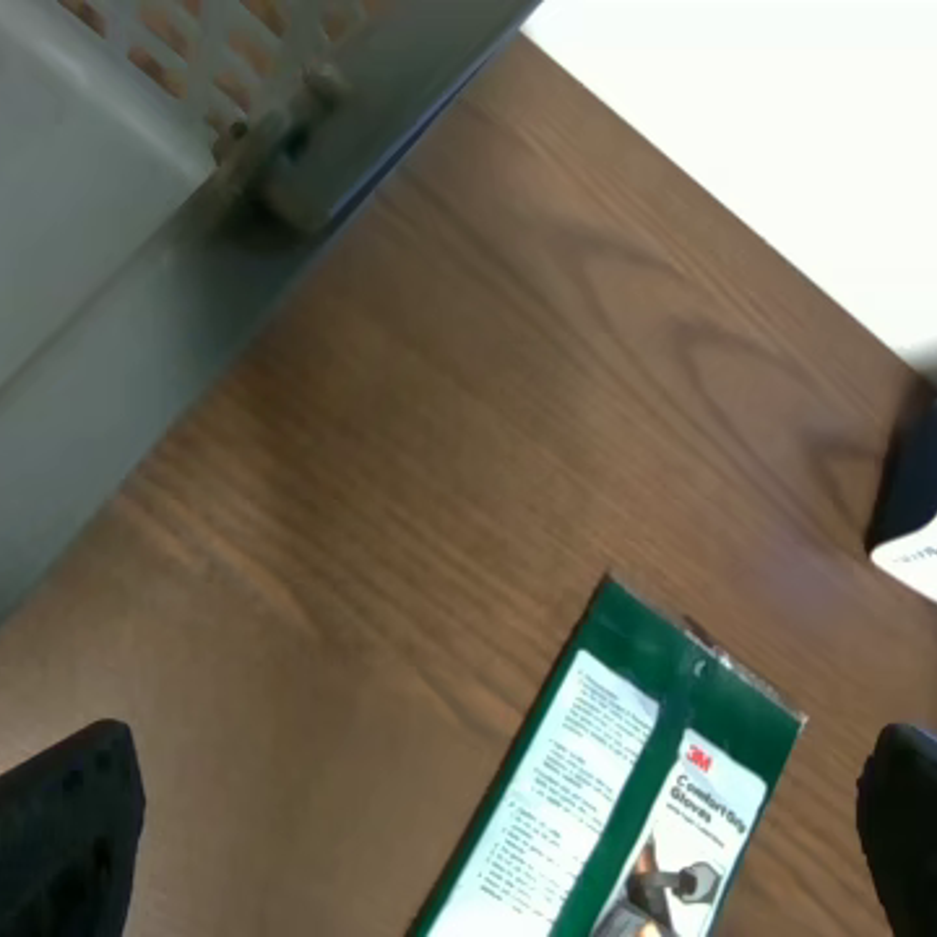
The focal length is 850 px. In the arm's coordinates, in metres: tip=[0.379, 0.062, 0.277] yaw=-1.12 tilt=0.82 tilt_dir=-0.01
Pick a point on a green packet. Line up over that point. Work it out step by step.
Green packet: pixel (631, 792)
Going straight down, the gripper lands at: (193, 710)
Error right in the image ≈ 0.201 m
Error up in the image ≈ -0.036 m
Image right, in the arm's axes = (cos(yaw), sin(yaw)) = (cos(-1.12), sin(-1.12)) = (0.436, -0.900)
Image up, in the arm's axes = (-sin(yaw), cos(yaw)) = (0.900, 0.436)
Move = error right · image right + error up · image up = 0.201 · (0.436, -0.900) + (-0.036) · (0.900, 0.436) = (0.055, -0.197) m
New position = tip + move = (0.379, 0.062) + (0.055, -0.197) = (0.434, -0.135) m
Length of the move = √(0.055² + (-0.197)²) = 0.205 m
Lined up already (within 0.02 m)? 0.205 ≥ 0.02, so no
